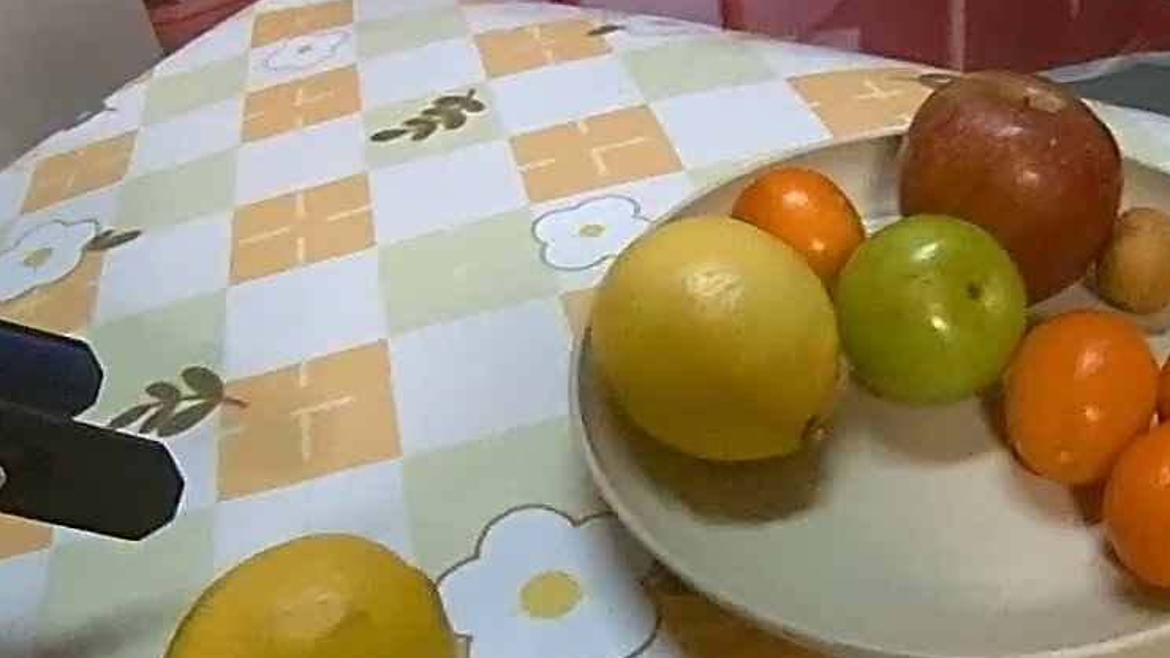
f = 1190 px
<question>Moving the beige plate at (905, 538) toward the lemon at (712, 331): is that a move to the left or to the right in this view?</question>
<answer>left</answer>
<question>Is the width of the lemon at (712, 331) under 3 centimetres?</question>
<answer>no</answer>
<question>Assuming the lemon at (712, 331) stays put, should the beige plate at (905, 538) be carried down or up in the picture to reach it?</question>
<answer>up</answer>
